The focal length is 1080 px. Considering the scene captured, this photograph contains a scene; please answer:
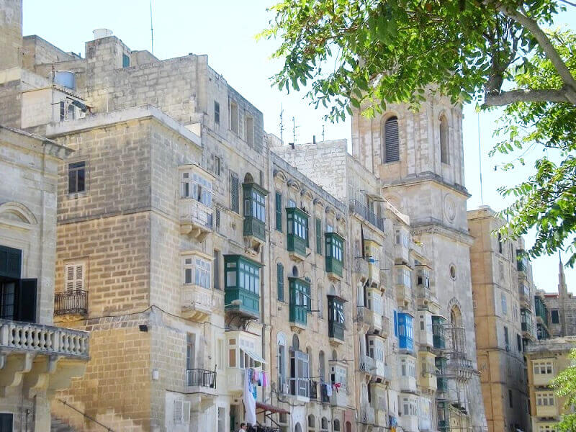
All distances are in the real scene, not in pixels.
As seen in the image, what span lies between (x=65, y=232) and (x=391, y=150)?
42.5 meters

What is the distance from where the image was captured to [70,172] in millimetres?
33969

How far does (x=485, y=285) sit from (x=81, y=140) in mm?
49114

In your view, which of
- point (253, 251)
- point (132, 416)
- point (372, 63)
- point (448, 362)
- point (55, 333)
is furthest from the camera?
point (448, 362)

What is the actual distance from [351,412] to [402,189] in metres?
26.7

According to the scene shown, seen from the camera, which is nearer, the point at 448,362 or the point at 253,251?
the point at 253,251

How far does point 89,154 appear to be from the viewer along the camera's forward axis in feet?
111

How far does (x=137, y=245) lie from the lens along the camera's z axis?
107 feet

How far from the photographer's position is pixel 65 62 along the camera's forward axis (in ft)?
135

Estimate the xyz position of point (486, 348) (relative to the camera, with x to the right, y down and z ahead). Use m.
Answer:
(14.04, 9.40, 76.25)

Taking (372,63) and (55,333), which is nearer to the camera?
(372,63)

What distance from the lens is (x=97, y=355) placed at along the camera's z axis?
105ft

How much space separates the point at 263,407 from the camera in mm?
37312

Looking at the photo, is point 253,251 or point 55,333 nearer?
point 55,333

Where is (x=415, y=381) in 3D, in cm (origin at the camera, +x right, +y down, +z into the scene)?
(655, 855, 5553)

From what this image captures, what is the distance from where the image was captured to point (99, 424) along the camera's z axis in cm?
3142

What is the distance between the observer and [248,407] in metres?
35.9

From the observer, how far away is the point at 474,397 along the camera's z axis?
2768 inches

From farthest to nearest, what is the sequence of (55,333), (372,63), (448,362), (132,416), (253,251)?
1. (448,362)
2. (253,251)
3. (132,416)
4. (55,333)
5. (372,63)

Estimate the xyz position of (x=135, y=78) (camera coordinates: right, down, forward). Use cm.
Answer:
(-543, -489, 3822)

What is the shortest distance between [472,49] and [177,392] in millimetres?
17400

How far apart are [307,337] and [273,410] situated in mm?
6281

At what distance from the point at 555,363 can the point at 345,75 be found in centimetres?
6214
